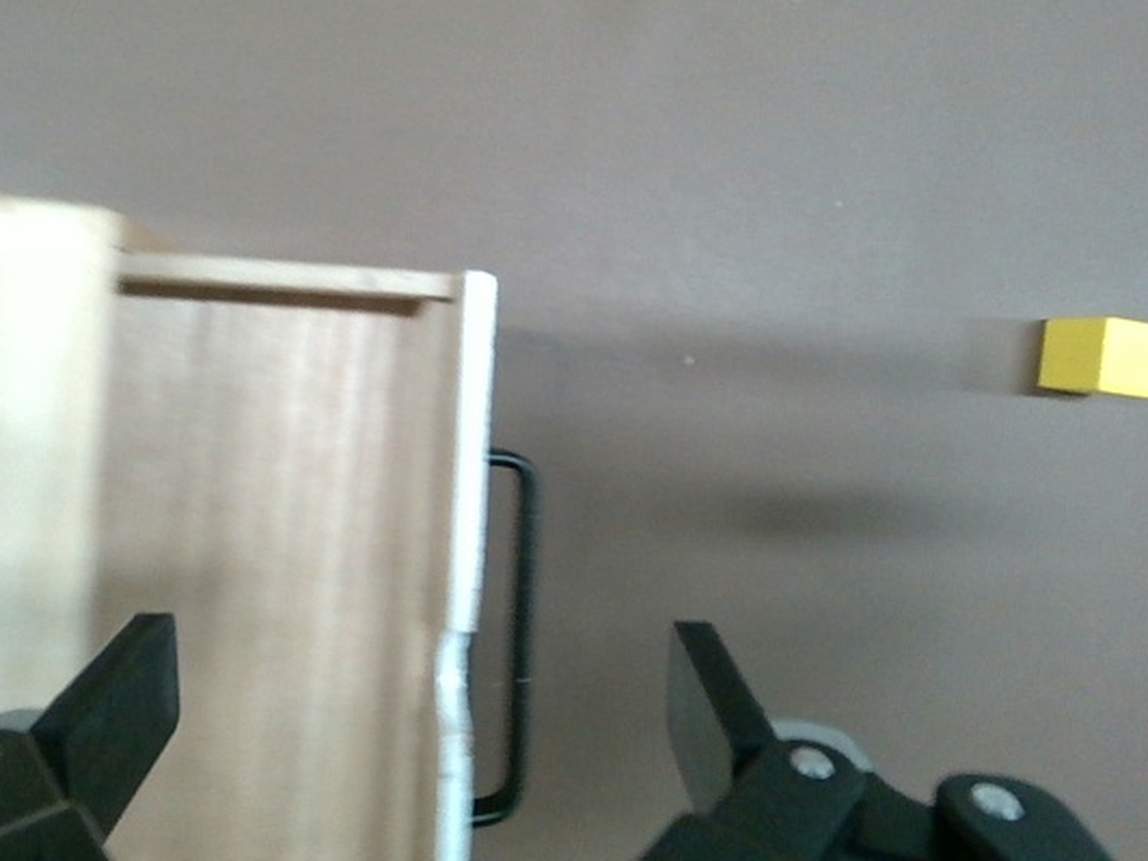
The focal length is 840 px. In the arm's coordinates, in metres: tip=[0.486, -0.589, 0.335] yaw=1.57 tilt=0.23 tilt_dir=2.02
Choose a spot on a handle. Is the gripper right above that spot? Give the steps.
Handle: at (493, 808)
Going straight down, the gripper lands at: (343, 465)
Offset right in the picture ≈ 0.088 m
Offset up in the picture ≈ -0.218 m
Picture right, in the arm's axes = (cos(yaw), sin(yaw)) = (cos(1.57), sin(1.57)) = (0.001, 1.000)
Picture up, in the arm's axes = (-sin(yaw), cos(yaw)) = (-1.000, 0.001)
Move = offset right * picture right + offset up * picture up = 0.088 * (0.001, 1.000) + (-0.218) * (-1.000, 0.001) = (0.218, 0.088) m
Target = tip + move = (0.486, -0.589) + (0.218, 0.088) = (0.704, -0.501) m
Length of the move = sqrt(0.218^2 + 0.088^2) = 0.235 m
Lined up (within 0.02 m)? 0.235 >= 0.02, so no
